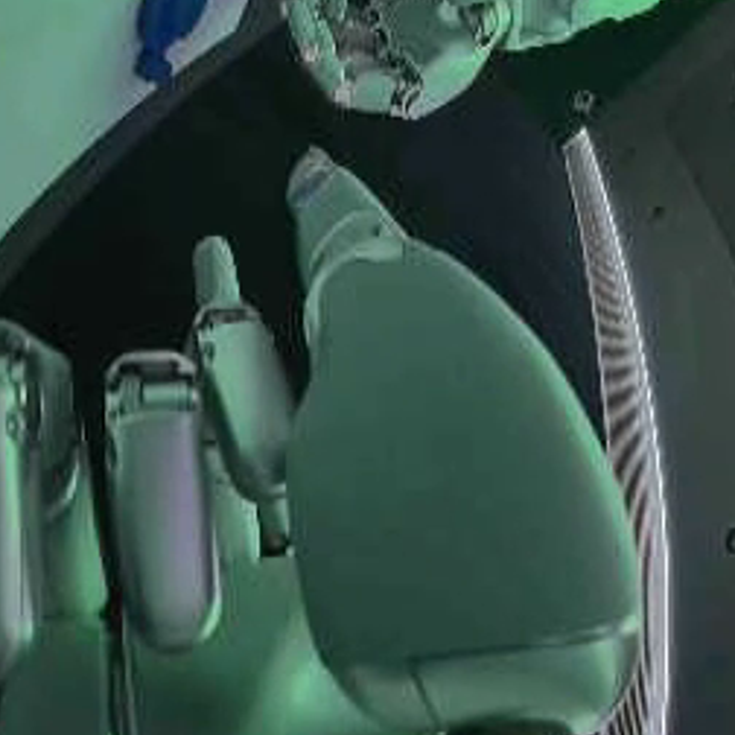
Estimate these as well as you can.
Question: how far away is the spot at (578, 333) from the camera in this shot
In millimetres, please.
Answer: 1846 millimetres, roughly.

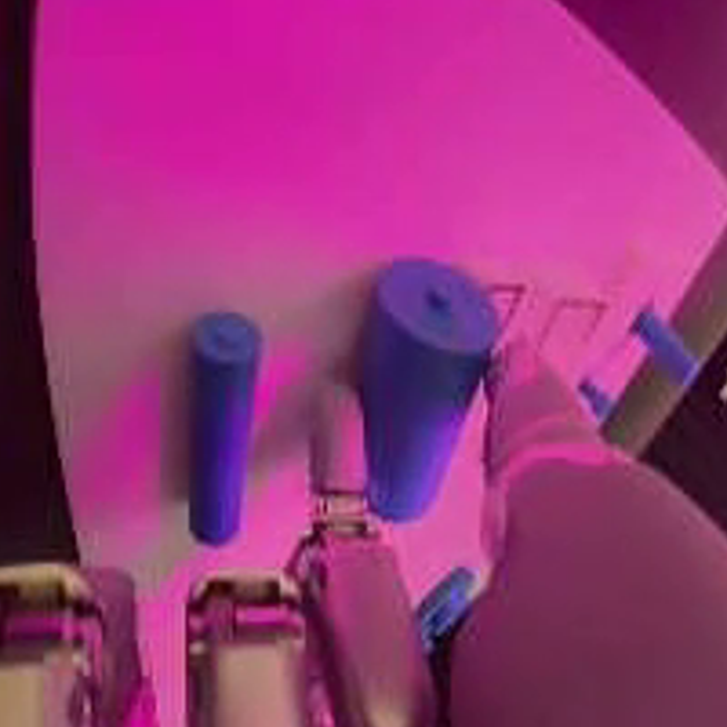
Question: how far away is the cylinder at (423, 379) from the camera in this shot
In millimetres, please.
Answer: 123 millimetres, roughly.

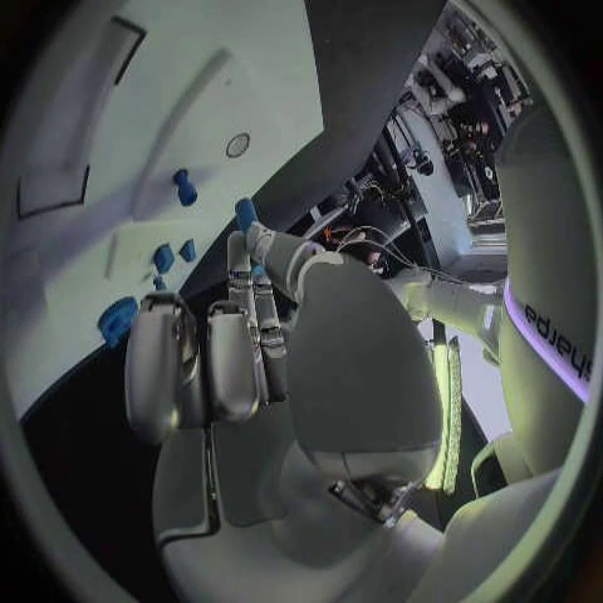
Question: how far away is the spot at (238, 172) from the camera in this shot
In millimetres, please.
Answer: 149 millimetres, roughly.

